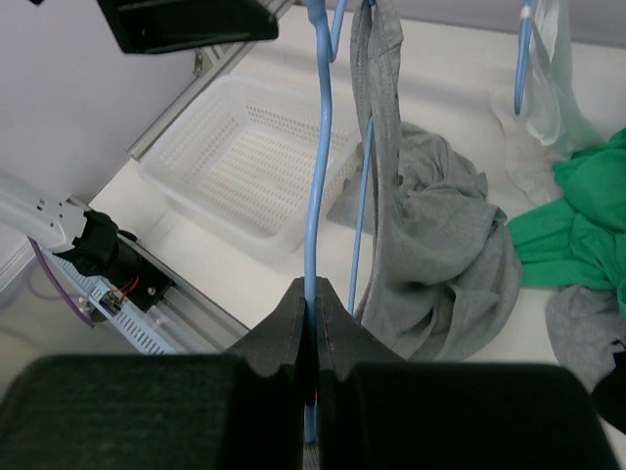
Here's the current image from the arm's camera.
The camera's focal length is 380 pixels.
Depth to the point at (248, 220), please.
I'd say 0.666 metres.
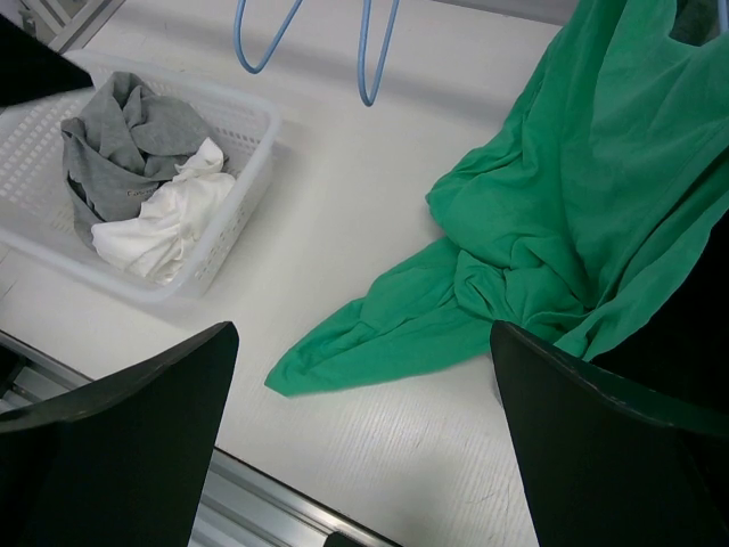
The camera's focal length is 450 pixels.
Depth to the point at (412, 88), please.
I'd say 0.627 metres.
